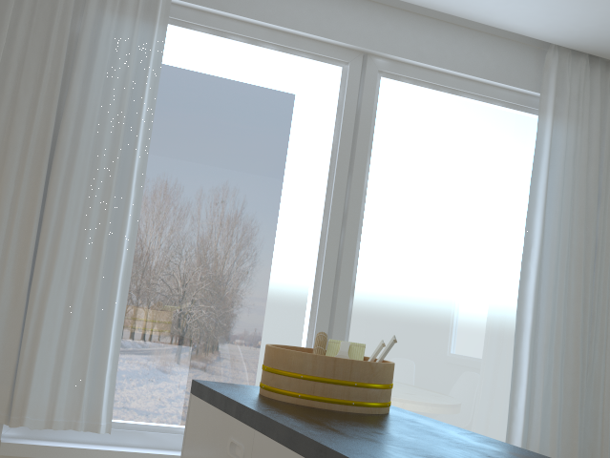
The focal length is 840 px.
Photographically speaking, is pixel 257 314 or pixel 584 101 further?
pixel 584 101

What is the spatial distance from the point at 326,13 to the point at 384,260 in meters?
1.20

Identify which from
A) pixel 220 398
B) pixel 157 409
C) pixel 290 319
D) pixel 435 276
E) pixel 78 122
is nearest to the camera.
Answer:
pixel 220 398

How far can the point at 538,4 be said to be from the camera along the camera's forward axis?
12.5ft

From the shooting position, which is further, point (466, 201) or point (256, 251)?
point (466, 201)

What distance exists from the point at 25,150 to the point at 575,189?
268cm

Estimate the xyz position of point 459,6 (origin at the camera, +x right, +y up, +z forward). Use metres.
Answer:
(0.73, 1.05, 3.94)

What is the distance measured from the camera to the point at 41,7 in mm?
3370

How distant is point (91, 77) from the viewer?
340cm

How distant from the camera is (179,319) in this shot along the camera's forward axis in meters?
3.70

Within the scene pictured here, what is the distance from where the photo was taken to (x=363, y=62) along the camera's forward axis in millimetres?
4098

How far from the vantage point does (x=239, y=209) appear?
3.82 metres

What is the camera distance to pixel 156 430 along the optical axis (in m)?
3.62

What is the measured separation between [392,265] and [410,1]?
126 centimetres

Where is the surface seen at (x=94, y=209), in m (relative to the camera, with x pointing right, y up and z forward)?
(-0.85, 0.08, 3.38)

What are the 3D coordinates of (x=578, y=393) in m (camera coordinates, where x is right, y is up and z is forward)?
(1.32, -0.79, 4.20)

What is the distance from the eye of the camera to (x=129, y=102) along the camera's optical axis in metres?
3.53

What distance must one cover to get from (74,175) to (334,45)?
141 centimetres

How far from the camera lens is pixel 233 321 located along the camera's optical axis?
3789mm

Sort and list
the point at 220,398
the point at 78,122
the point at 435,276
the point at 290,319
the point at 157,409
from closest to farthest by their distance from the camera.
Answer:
1. the point at 220,398
2. the point at 78,122
3. the point at 157,409
4. the point at 290,319
5. the point at 435,276

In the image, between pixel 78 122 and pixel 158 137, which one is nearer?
pixel 78 122

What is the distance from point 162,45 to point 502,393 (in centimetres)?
238

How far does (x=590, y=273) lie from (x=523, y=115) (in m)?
0.87
